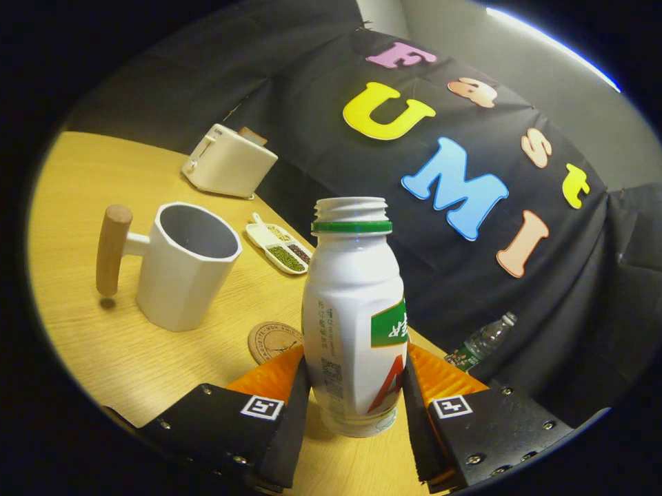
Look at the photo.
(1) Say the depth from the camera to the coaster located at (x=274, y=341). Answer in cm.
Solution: 24.1 cm
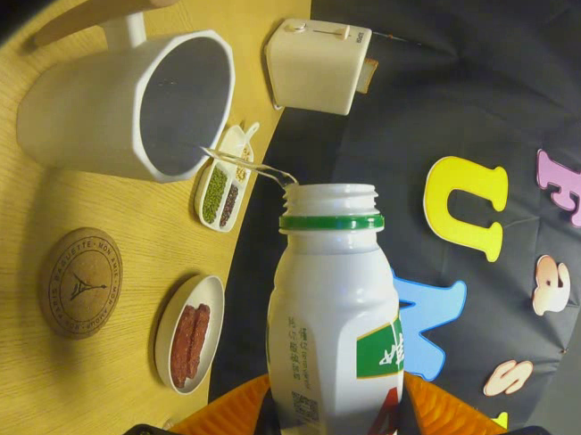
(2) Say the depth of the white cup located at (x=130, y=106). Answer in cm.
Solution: 8.5 cm
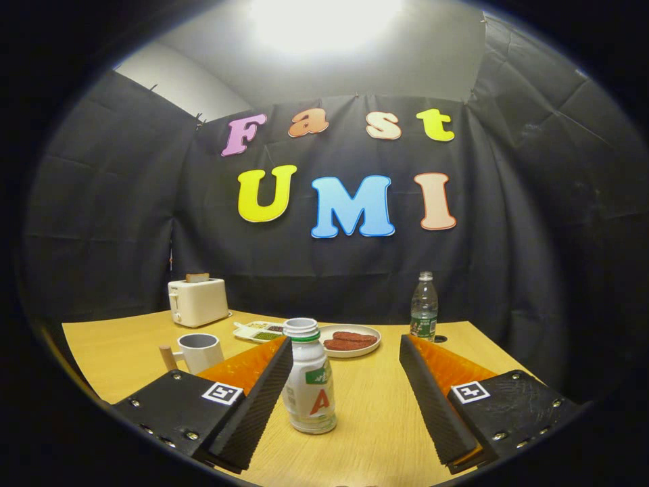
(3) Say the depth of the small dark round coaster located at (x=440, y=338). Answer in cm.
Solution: 49.4 cm
